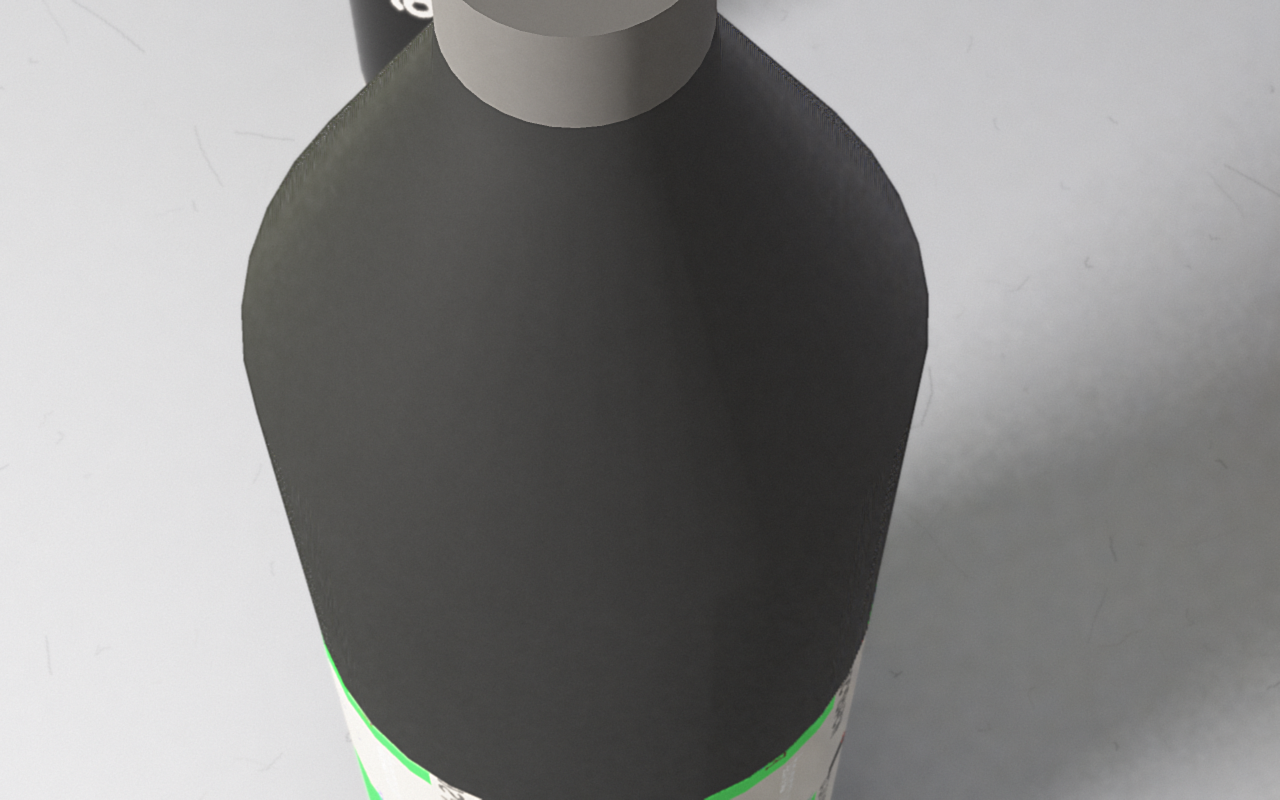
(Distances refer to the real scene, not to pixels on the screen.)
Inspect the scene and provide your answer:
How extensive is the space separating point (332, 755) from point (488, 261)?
282 millimetres

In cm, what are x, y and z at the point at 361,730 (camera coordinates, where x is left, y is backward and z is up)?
(4.3, -39.1, -5.1)

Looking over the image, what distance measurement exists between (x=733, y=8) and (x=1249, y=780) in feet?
0.75

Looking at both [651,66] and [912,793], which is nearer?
[651,66]

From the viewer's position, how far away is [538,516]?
0.29 metres

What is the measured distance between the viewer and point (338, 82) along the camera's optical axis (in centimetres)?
61.6

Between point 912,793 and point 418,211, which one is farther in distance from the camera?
point 912,793

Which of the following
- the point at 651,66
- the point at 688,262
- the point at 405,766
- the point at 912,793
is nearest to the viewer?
the point at 651,66

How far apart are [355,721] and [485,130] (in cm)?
15.2

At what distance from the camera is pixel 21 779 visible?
0.53 meters

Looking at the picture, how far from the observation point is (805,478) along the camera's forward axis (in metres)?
0.30

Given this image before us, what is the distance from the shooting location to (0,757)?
1.760 ft

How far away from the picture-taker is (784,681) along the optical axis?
0.34 meters

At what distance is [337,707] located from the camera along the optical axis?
0.54m

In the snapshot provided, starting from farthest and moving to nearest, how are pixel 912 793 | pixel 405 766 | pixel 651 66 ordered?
1. pixel 912 793
2. pixel 405 766
3. pixel 651 66

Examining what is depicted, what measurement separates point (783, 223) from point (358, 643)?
0.10 metres

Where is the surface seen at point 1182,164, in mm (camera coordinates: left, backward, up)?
(-131, -606, 57)

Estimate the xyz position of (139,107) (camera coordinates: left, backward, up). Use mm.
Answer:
(122, -613, 71)

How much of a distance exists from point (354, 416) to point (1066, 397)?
309 millimetres

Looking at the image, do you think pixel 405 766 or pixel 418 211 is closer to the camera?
pixel 418 211

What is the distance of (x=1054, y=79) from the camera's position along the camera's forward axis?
617mm

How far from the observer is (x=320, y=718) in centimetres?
54.1

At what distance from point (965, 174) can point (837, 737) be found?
0.23 m
